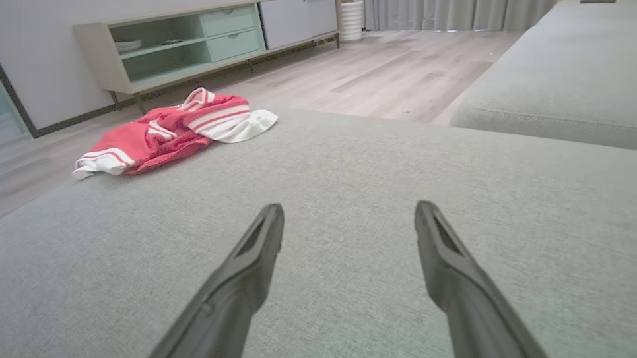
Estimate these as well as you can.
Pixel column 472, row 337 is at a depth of 2.5 in.
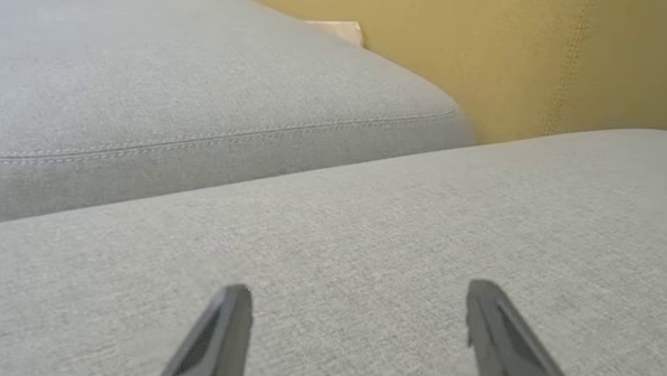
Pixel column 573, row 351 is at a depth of 7.3 in.
